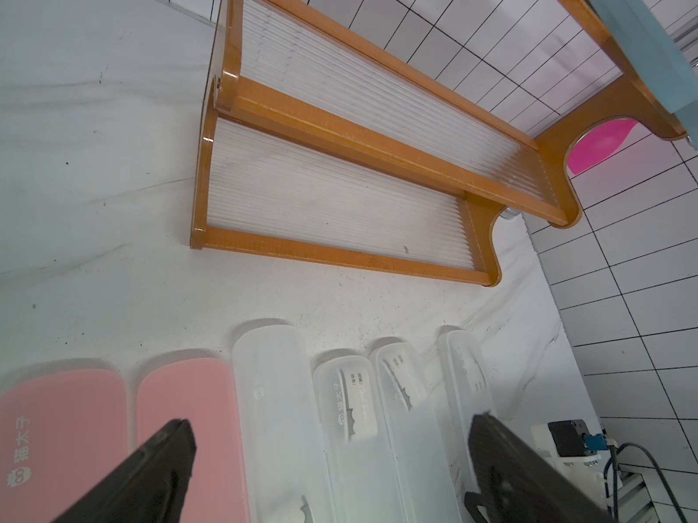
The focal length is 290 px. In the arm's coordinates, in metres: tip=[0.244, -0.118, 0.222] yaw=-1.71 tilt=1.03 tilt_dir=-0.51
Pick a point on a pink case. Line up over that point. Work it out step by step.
Pink case: pixel (56, 427)
Going straight down, the gripper lands at: (203, 421)
Error right in the image ≈ -0.097 m
Error up in the image ≈ -0.002 m
Image right, in the arm's axes = (cos(yaw), sin(yaw)) = (cos(-1.71), sin(-1.71)) = (-0.139, -0.990)
Image up, in the arm's axes = (-sin(yaw), cos(yaw)) = (0.990, -0.139)
Move = error right · image right + error up · image up = -0.097 · (-0.139, -0.990) + (-0.002) · (0.990, -0.139) = (0.012, 0.096) m
New position = tip + move = (0.244, -0.118) + (0.012, 0.096) = (0.256, -0.022) m
Length of the move = √(0.012² + 0.096²) = 0.097 m
Already lined up (within 0.02 m)? 0.097 ≥ 0.02, so no
